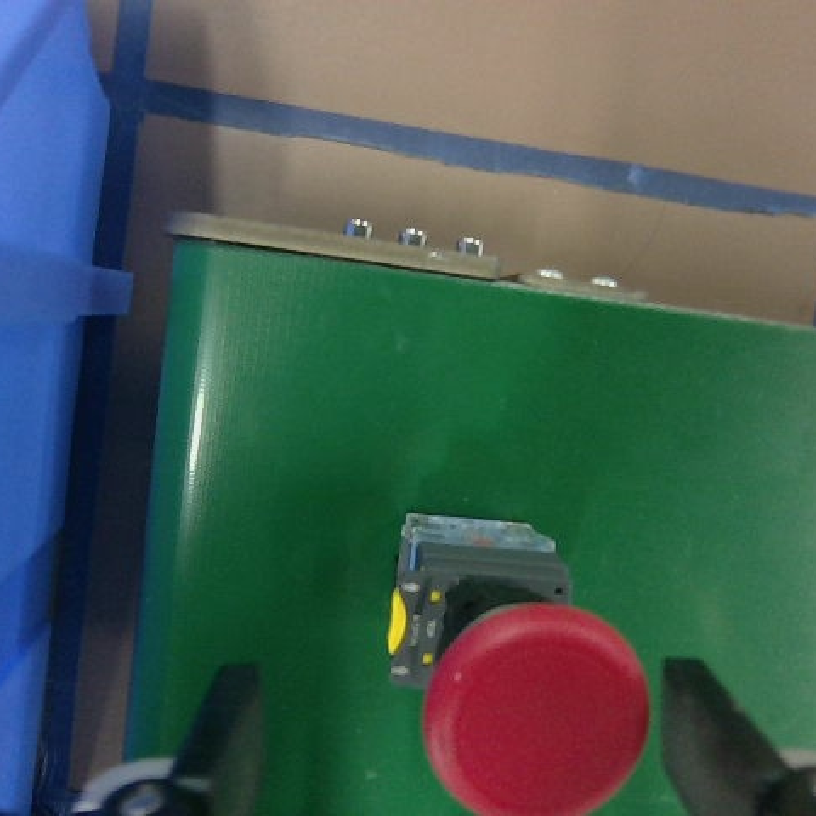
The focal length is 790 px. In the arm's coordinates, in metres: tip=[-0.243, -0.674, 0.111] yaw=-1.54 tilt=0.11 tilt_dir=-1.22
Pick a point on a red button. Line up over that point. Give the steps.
Red button: at (536, 701)
Spot straight below the gripper: (456, 693)
Error right in the picture ≈ 0.011 m
Error up in the picture ≈ 0.007 m
Picture right, in the arm's axes = (cos(yaw), sin(yaw)) = (cos(-1.54), sin(-1.54)) = (0.031, -1.000)
Picture up, in the arm's axes = (-sin(yaw), cos(yaw)) = (1.000, 0.031)
Move = error right × picture right + error up × picture up = 0.011 × (0.031, -1.000) + 0.007 × (1.000, 0.031) = (0.007, -0.011) m
New position = tip + move = (-0.243, -0.674) + (0.007, -0.011) = (-0.236, -0.685) m
Distance to move = √(0.007² + (-0.011)²) = 0.013 m
Already lined up (within 0.02 m)? 0.013 < 0.02, so yes
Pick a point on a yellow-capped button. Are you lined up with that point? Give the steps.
Yellow-capped button: at (396, 629)
Spot straight below the gripper: (456, 693)
Error right in the picture ≈ -0.009 m
Error up in the picture ≈ 0.004 m
Picture right, in the arm's axes = (cos(yaw), sin(yaw)) = (cos(-1.54), sin(-1.54)) = (0.031, -1.000)
Picture up, in the arm's axes = (-sin(yaw), cos(yaw)) = (1.000, 0.031)
Move = error right × picture right + error up × picture up = -0.009 × (0.031, -1.000) + 0.004 × (1.000, 0.031) = (0.004, 0.009) m
New position = tip + move = (-0.243, -0.674) + (0.004, 0.009) = (-0.239, -0.665) m
Distance to move = √(0.004² + 0.009²) = 0.010 m
Lined up (within 0.02 m)? 0.010 < 0.02, so yes
